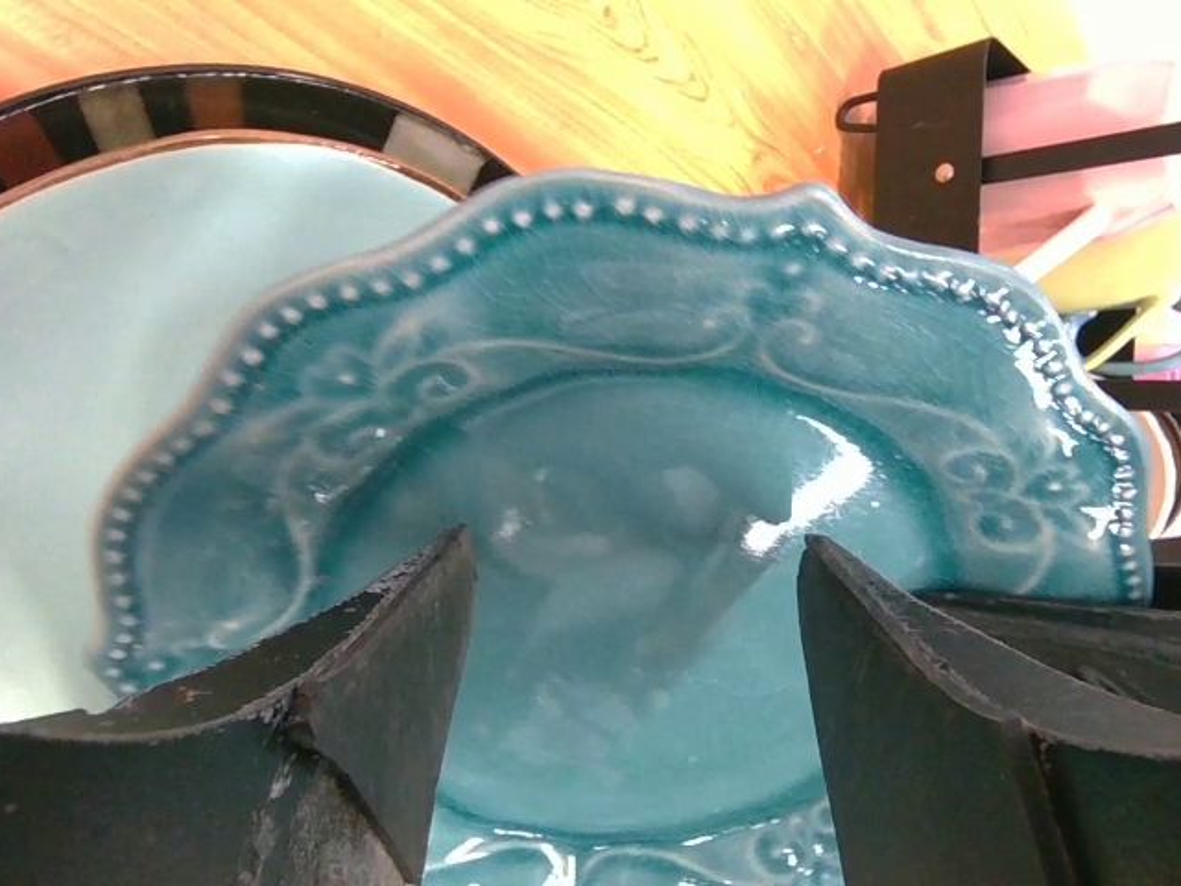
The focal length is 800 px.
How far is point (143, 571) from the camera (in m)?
0.13
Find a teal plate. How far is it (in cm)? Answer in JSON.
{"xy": [648, 373], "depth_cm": 13.2}
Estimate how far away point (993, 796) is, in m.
0.07
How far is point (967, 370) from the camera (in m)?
0.13
